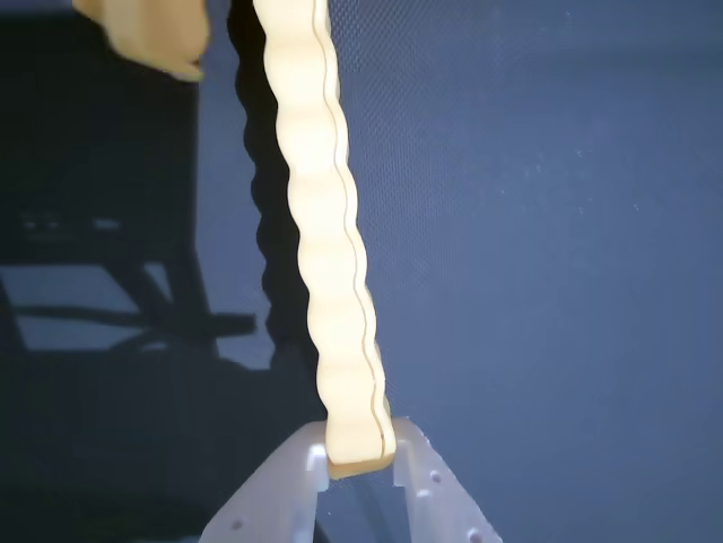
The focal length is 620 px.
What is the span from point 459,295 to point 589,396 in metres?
0.04

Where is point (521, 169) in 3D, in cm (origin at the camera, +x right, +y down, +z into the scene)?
(2.5, -2.1, 13.1)

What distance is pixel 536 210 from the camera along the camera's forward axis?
0.13 m

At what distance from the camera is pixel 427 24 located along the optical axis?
0.408 feet

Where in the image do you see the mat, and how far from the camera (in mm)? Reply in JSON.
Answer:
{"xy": [542, 226], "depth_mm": 134}

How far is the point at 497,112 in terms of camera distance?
5.06 inches

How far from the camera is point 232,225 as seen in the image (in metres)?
0.13

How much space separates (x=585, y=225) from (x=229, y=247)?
7.9 centimetres

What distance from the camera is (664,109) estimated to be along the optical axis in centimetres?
12.9

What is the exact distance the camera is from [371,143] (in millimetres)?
129

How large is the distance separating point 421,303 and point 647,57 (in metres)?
0.08

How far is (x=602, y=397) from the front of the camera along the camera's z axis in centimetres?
14.4

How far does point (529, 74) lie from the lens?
0.13m

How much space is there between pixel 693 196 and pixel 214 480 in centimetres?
13.9

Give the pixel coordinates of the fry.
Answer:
(328,248)

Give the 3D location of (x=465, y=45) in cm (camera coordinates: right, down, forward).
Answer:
(1.3, -4.8, 12.5)
